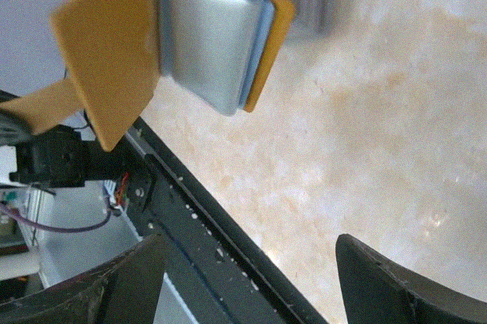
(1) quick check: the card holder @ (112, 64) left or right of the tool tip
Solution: left
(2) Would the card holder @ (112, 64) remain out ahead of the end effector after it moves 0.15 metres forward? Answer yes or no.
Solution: no
